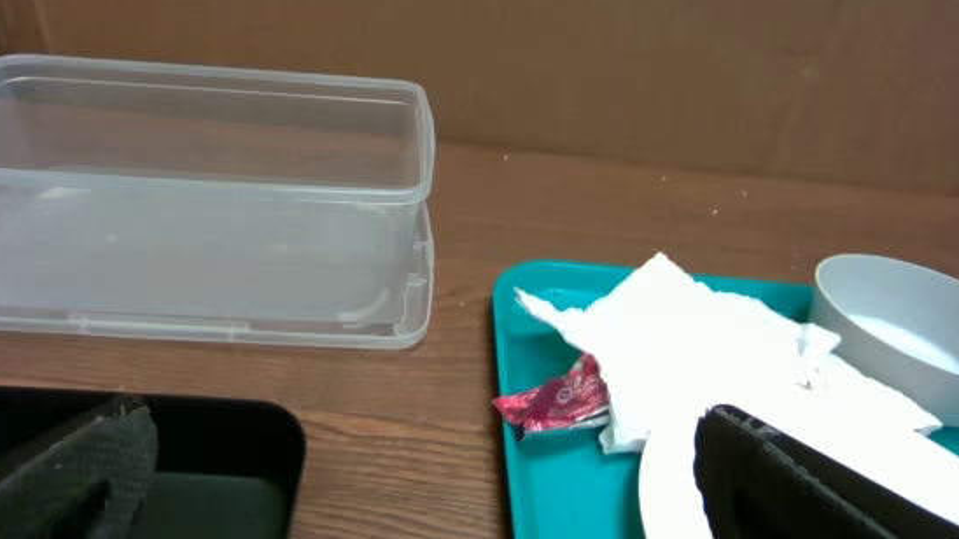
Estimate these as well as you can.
Looking at a transparency of this image from its reverse side, is the white bowl at column 907, row 312 to the right or left?
left
If a hand at the photo's centre reaches for the white napkin at column 685, row 343, does it go right or left?
right
